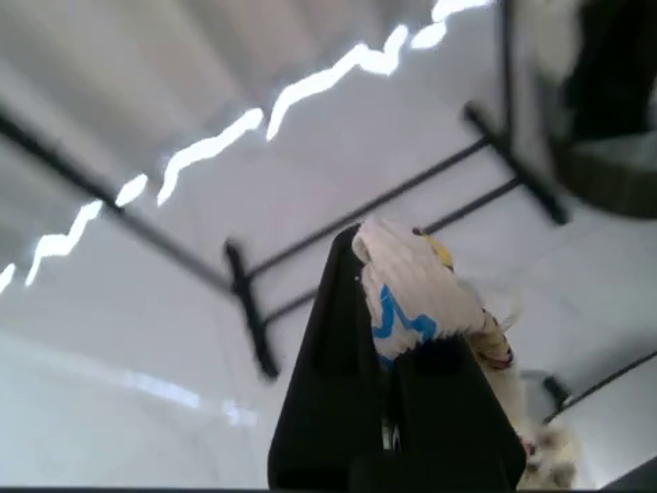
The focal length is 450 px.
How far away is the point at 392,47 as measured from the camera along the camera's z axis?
128.6cm

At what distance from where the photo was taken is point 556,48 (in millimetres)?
663

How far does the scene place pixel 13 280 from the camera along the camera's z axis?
1.434 meters

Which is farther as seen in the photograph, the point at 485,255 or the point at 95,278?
the point at 95,278

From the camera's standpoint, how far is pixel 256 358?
101.2 cm

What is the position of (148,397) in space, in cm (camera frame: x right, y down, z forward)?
(-44.2, 37.3, 109.2)

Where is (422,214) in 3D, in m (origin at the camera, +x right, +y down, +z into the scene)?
(0.228, -0.077, 1.073)

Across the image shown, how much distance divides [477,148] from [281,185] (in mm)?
531

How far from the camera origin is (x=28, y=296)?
1.389 metres

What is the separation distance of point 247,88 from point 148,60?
10.40 inches

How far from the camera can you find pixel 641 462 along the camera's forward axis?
51.2cm

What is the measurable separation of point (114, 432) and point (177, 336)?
267mm

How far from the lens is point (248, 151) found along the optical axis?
1.362 m

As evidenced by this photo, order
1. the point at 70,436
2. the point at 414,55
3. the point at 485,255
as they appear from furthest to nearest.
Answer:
the point at 414,55 → the point at 70,436 → the point at 485,255

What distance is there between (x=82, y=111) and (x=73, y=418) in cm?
78.4

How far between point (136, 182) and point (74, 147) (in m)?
0.202

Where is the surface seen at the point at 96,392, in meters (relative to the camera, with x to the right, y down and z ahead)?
(-0.601, 0.379, 1.150)

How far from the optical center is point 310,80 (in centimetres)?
131.5

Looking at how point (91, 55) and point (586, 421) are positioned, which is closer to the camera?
point (586, 421)

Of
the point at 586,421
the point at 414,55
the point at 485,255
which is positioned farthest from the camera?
the point at 414,55

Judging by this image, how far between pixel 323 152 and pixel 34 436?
3.533 feet

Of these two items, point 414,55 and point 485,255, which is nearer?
point 485,255

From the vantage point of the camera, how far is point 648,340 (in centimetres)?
78.7
